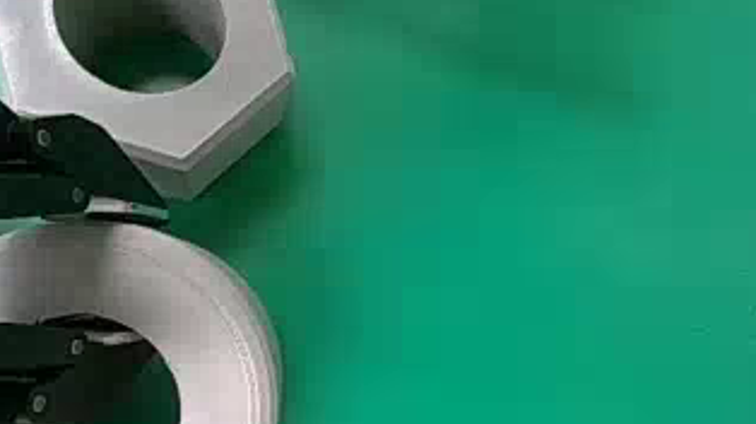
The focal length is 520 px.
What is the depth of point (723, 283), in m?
0.295
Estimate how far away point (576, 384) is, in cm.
25.9
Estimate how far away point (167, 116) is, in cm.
16.0
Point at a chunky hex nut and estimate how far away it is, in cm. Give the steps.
Pixel: (186, 119)
Edge pixels: (6, 87), (287, 87)
Size in the image = 287 - 6 = 281 px
Physical size ≈ 8.1 cm
Distance = focal length * physical size / size in the image = 520 * 8.1 / 281 = 15.0 cm
